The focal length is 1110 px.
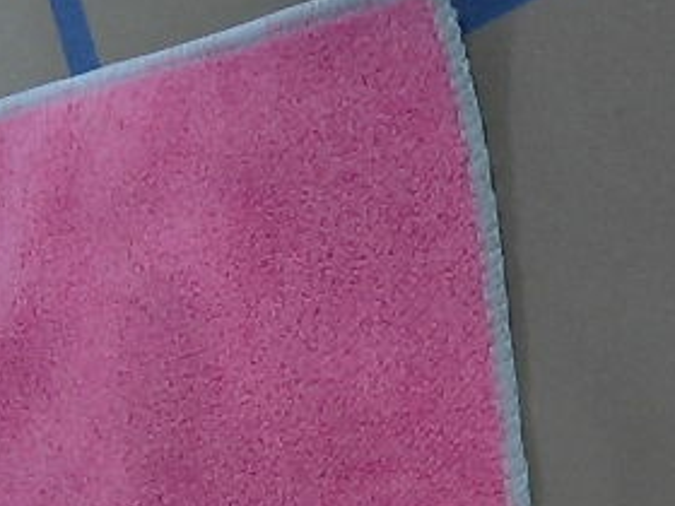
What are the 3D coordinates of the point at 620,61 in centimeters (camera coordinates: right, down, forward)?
(6.1, -4.1, 24.2)

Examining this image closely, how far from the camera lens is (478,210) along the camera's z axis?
25.4 centimetres

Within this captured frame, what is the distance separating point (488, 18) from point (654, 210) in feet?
0.196

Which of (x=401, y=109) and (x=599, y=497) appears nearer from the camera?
(x=599, y=497)

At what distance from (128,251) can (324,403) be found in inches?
2.82

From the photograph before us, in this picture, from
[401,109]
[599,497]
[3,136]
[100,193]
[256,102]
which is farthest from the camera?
[3,136]

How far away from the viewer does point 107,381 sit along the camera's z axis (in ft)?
0.985

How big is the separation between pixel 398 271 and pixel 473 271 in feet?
0.061

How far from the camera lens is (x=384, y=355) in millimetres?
262

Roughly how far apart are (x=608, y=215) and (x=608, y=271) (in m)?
0.012

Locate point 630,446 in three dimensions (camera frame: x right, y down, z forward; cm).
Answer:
(6.3, 4.2, 23.4)

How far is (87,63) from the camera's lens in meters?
0.317

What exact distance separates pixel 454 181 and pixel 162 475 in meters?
0.109

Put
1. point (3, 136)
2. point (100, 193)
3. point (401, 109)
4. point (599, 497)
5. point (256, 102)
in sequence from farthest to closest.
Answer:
point (3, 136)
point (100, 193)
point (256, 102)
point (401, 109)
point (599, 497)

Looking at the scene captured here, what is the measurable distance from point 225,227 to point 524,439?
94 millimetres

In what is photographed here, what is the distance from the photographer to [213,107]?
0.961 feet

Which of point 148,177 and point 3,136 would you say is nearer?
point 148,177

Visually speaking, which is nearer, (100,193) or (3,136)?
(100,193)

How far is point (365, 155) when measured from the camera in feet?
0.883

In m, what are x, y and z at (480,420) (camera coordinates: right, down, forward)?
(0.033, 0.038, 0.250)

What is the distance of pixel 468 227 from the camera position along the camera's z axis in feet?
0.835

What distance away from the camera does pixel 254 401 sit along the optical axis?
0.278 meters

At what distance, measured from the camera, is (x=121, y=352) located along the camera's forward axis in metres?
0.299
